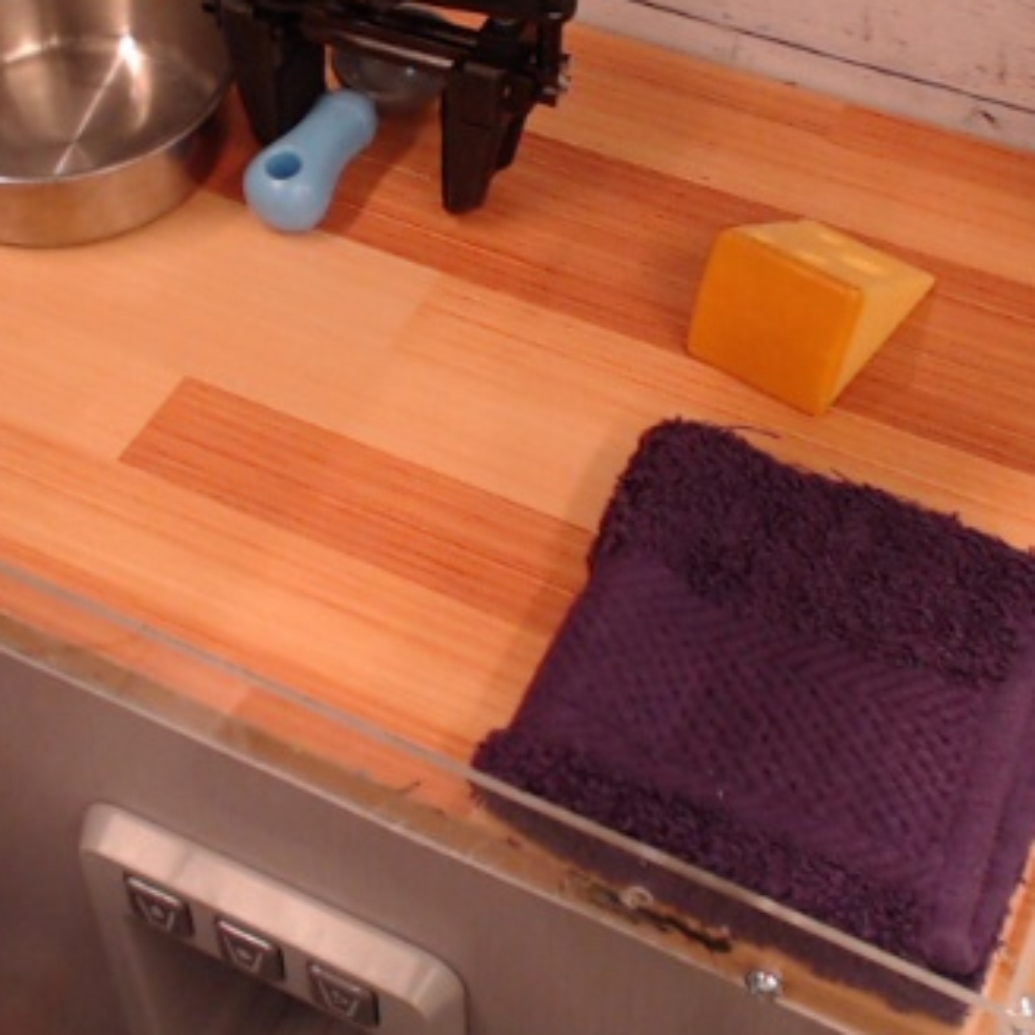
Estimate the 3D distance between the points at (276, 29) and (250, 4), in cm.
0.9
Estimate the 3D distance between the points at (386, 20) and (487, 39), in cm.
3.1
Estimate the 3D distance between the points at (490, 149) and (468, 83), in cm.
2.1
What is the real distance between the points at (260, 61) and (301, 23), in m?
0.015
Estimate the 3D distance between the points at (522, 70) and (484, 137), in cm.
2.0
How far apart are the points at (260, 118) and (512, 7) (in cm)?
8.7
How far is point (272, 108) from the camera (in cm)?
51.2
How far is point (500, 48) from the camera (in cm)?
47.5
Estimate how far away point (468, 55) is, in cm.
48.0
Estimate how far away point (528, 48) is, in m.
0.482
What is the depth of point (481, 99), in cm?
47.6
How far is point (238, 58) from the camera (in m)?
0.503
